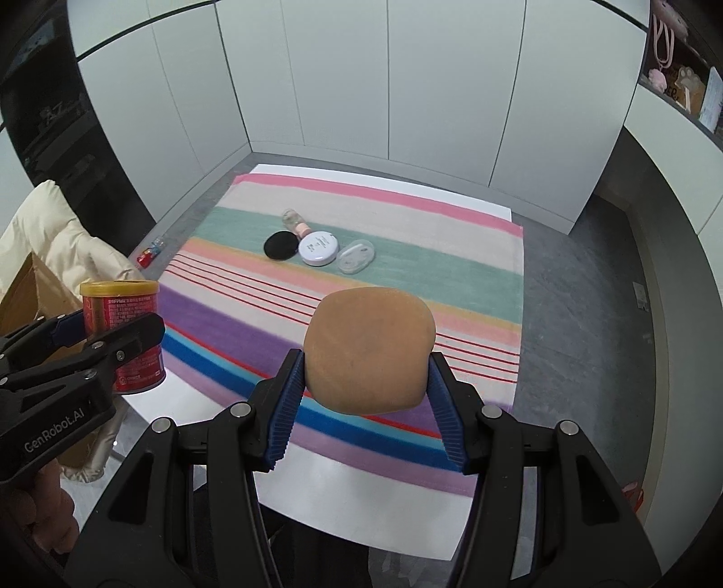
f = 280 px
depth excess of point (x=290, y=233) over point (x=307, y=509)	19.7 centimeters
